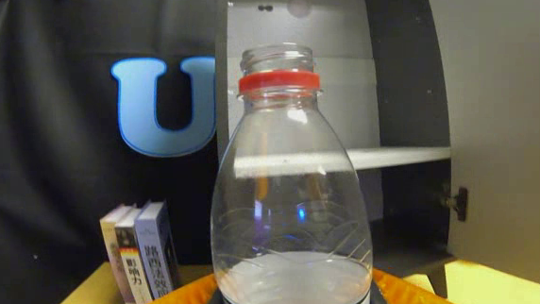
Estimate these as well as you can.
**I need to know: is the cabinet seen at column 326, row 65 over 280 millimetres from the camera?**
Yes

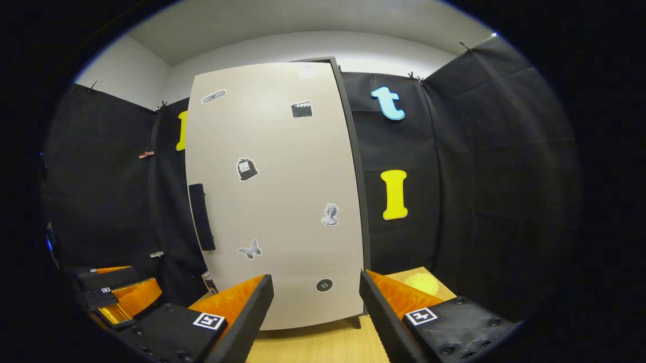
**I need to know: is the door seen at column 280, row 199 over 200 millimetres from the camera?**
No

